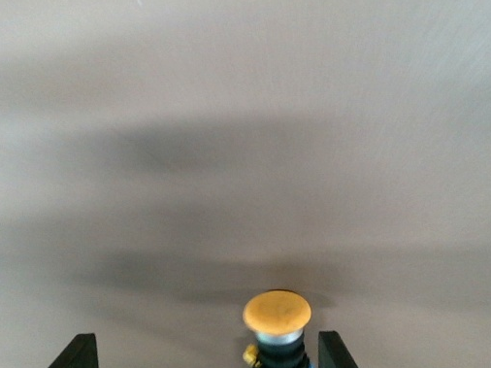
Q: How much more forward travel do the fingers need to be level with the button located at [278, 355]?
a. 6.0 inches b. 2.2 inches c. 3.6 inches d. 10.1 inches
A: b. 2.2 inches
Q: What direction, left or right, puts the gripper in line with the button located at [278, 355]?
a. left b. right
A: b. right
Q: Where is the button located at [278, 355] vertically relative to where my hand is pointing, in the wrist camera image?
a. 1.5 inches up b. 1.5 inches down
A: b. 1.5 inches down
